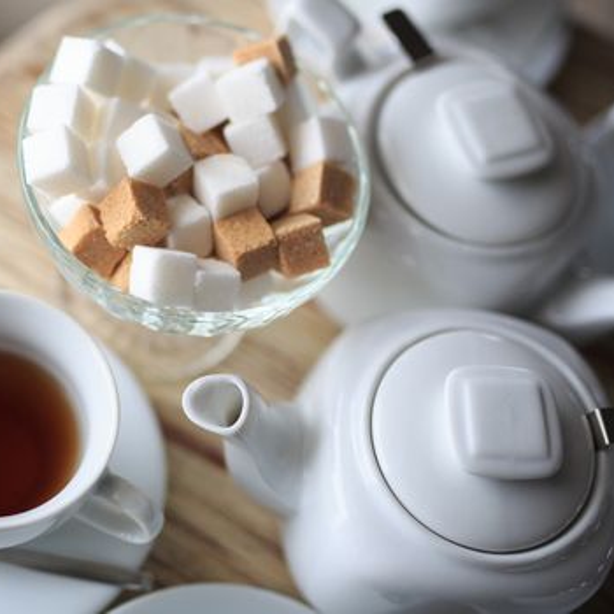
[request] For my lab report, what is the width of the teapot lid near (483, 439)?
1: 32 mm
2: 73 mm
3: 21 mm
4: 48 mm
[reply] 2
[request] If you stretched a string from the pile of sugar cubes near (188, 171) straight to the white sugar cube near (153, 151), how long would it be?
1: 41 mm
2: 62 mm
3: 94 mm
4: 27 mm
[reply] 4
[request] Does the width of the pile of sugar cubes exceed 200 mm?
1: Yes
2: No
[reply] 2
